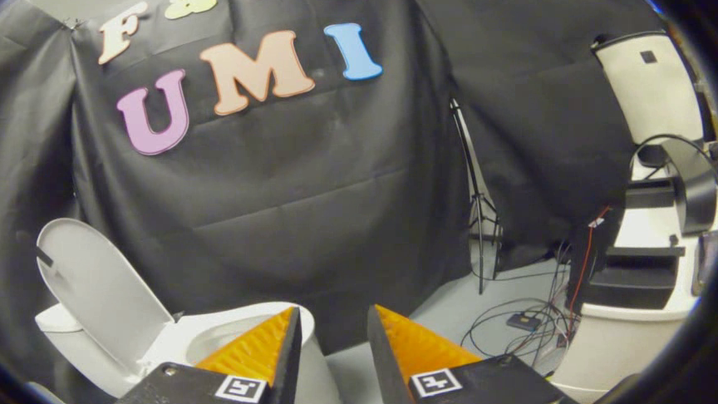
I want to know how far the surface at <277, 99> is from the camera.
Approximately 73.1 centimetres
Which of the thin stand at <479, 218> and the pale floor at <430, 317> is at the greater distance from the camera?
The thin stand
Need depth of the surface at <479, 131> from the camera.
Approximately 93.3 centimetres
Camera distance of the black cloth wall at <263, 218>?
Approximately 73.7 centimetres
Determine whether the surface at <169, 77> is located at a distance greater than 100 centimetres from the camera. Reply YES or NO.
NO
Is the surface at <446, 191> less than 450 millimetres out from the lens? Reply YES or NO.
NO
